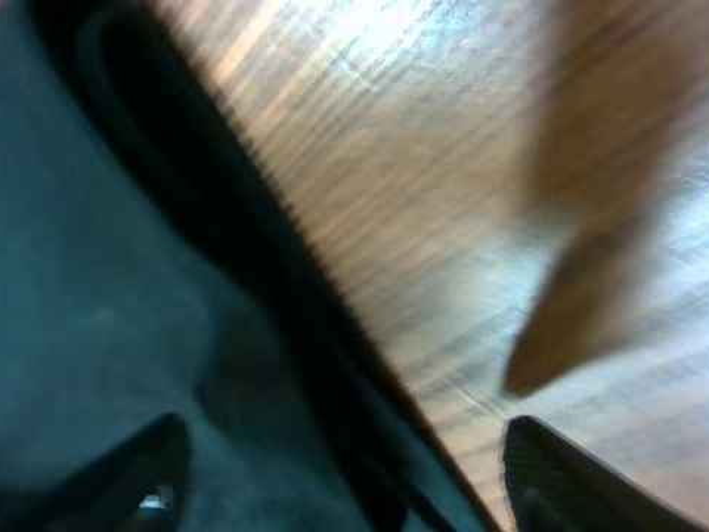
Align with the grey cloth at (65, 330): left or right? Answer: Left.
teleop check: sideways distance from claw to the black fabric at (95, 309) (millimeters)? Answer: Left: 61 mm.
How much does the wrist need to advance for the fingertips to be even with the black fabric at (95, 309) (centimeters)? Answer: 2.9 cm.
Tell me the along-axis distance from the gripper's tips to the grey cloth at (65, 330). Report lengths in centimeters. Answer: 3.4 cm.
